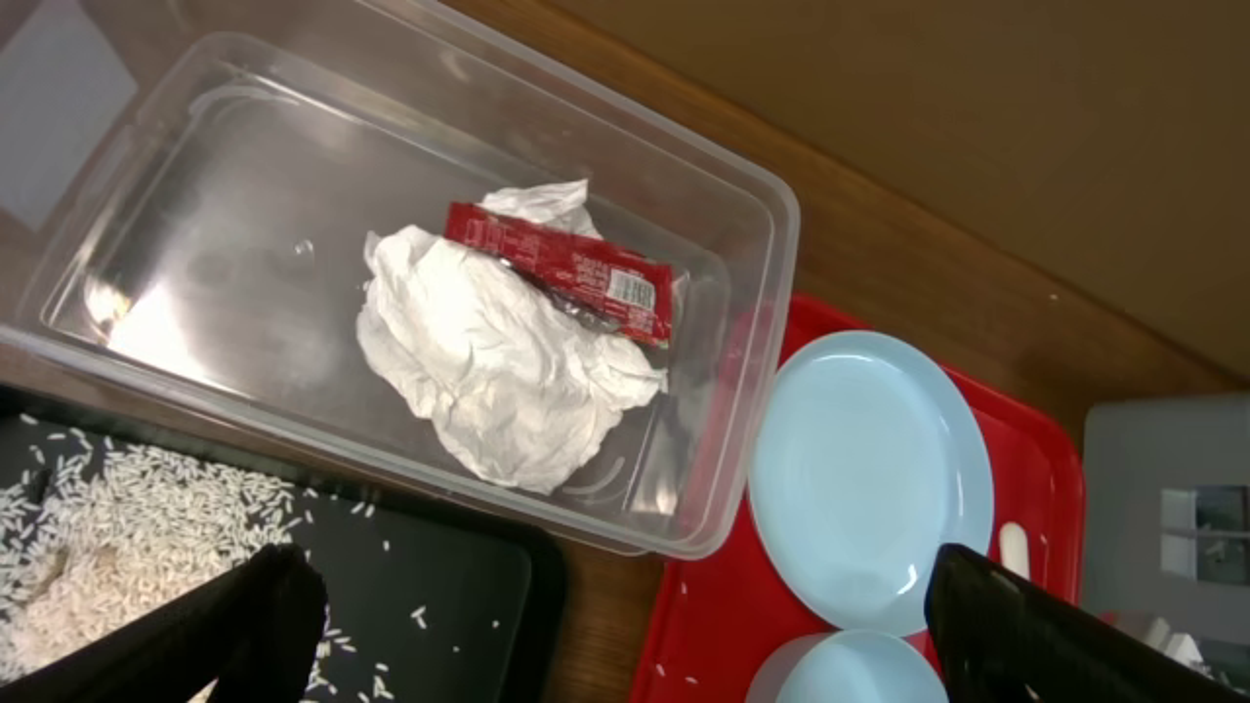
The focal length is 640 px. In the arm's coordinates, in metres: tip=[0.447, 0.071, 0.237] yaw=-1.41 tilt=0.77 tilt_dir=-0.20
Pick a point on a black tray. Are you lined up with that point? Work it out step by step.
Black tray: pixel (471, 565)
Spot straight below the gripper: (466, 536)
Error right in the image ≈ 0.003 m
Error up in the image ≈ -0.014 m
Image right, in the arm's axes = (cos(yaw), sin(yaw)) = (cos(-1.41), sin(-1.41)) = (0.160, -0.987)
Image up, in the arm's axes = (-sin(yaw), cos(yaw)) = (0.987, 0.160)
Move = error right * image right + error up * image up = 0.003 * (0.160, -0.987) + (-0.014) * (0.987, 0.160) = (-0.013, -0.005) m
Target = tip + move = (0.447, 0.071) + (-0.013, -0.005) = (0.434, 0.066) m
Length of the move = sqrt((-0.013)^2 + (-0.005)^2) = 0.014 m
Lined up (within 0.02 m)? 0.014 < 0.02, so yes
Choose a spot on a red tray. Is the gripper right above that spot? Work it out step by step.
Red tray: pixel (727, 616)
Spot straight below the gripper: (466, 536)
Error right in the image ≈ 0.146 m
Error up in the image ≈ -0.043 m
Image right, in the arm's axes = (cos(yaw), sin(yaw)) = (cos(-1.41), sin(-1.41)) = (0.160, -0.987)
Image up, in the arm's axes = (-sin(yaw), cos(yaw)) = (0.987, 0.160)
Move = error right * image right + error up * image up = 0.146 * (0.160, -0.987) + (-0.043) * (0.987, 0.160) = (-0.019, -0.151) m
Target = tip + move = (0.447, 0.071) + (-0.019, -0.151) = (0.428, -0.080) m
Length of the move = sqrt((-0.019)^2 + (-0.151)^2) = 0.152 m
Lined up (within 0.02 m)? 0.152 >= 0.02, so no
